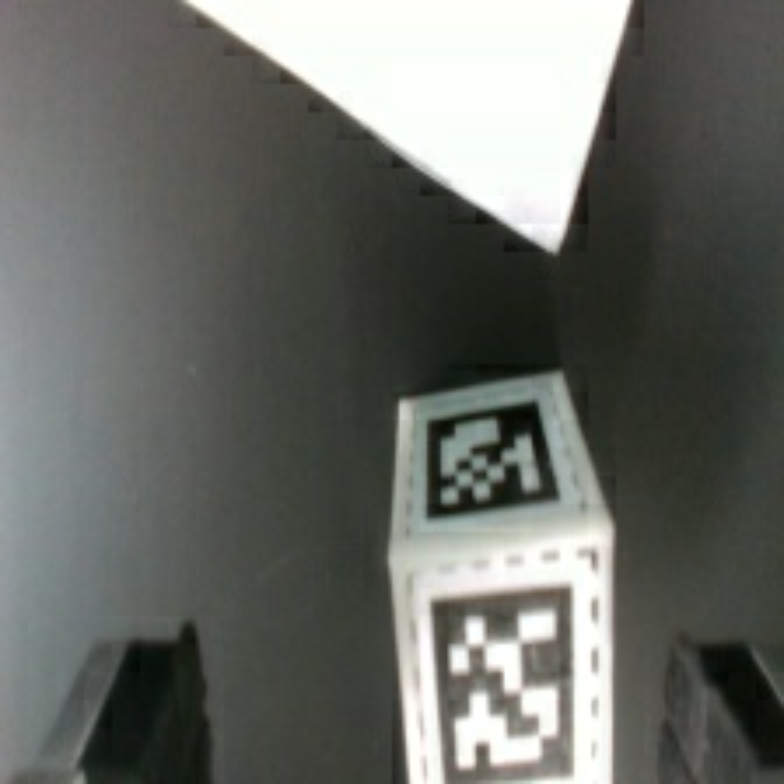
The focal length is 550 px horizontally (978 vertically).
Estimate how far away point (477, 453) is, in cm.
9.1
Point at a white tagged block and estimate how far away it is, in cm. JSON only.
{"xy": [502, 579], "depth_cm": 7.8}
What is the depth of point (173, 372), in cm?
10.7
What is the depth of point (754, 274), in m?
0.10
